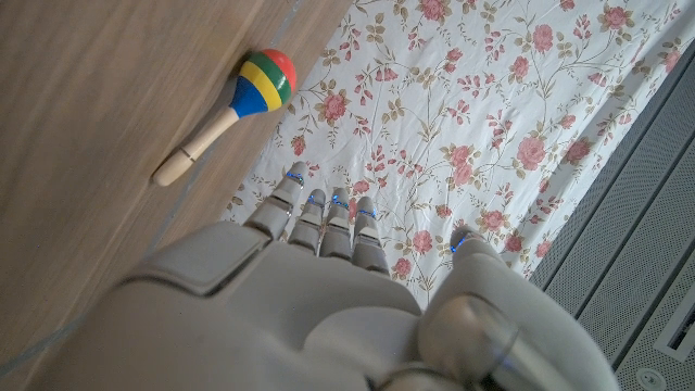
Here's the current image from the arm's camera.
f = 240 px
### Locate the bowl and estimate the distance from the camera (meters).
I don't see a bowl.

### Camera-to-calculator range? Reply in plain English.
This image doesn't seem to have a calculator in it.

### Please compute the straight-line distance between the surface at (59, 79) and the surface at (358, 160). Reply in plain English.
The estimated distance from the surface at (358, 160) to the surface at (59, 79) is 0.525 meters.

